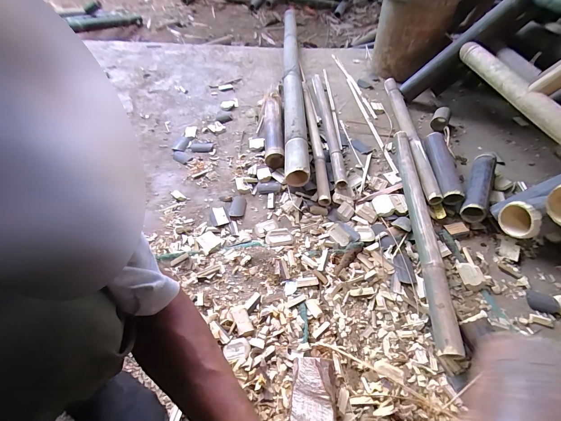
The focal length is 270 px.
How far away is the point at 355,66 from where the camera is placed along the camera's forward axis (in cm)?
124.1

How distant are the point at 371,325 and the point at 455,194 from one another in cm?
40.9

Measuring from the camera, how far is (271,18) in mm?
1955

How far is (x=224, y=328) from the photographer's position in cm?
52.6

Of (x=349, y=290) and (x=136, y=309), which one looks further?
(x=349, y=290)

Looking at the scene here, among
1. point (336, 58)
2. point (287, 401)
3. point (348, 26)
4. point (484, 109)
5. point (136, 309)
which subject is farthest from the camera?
point (348, 26)

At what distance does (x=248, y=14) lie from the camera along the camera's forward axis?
6.554 feet

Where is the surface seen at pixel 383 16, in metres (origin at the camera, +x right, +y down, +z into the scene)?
(0.401, -0.753, 1.038)

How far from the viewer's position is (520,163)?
83.2 centimetres

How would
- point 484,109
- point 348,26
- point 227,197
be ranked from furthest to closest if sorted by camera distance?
point 348,26, point 484,109, point 227,197

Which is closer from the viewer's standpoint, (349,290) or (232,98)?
(349,290)

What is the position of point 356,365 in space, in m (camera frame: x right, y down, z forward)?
(0.141, 0.287, 0.494)

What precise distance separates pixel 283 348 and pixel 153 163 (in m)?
0.643

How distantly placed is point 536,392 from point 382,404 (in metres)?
0.394

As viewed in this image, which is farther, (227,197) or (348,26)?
(348,26)

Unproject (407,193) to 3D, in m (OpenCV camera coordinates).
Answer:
(0.334, -0.045, 0.704)

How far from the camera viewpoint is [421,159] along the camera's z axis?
78.9cm

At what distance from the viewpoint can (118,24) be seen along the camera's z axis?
1.819m

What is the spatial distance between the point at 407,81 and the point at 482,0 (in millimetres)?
781

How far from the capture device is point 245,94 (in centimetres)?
107.9

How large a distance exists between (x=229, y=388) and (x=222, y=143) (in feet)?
2.469

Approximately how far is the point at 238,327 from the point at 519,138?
1.090m

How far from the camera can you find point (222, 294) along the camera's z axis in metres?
0.574
